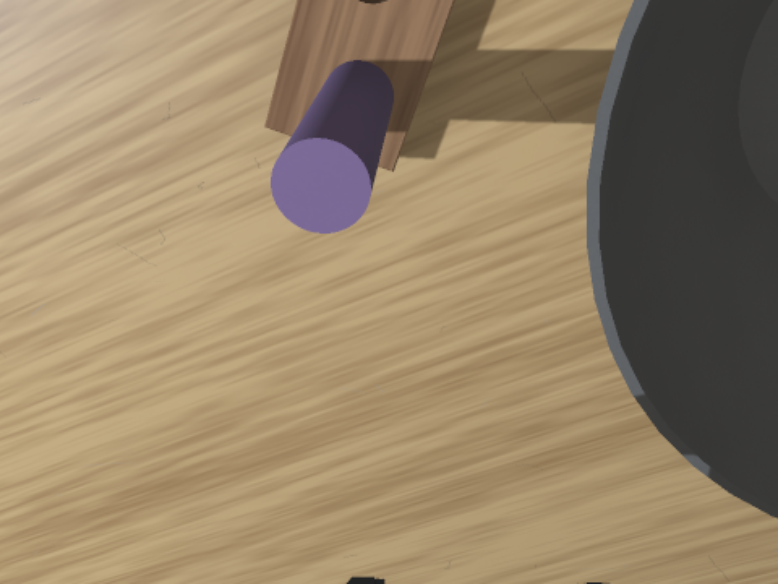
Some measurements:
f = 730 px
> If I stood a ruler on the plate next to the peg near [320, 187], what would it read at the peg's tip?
about 62 millimeters
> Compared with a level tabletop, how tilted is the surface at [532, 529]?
about 0°
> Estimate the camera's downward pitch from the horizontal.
about 61°
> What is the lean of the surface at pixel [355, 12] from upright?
about 89°
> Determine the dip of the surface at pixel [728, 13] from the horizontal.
about 50°
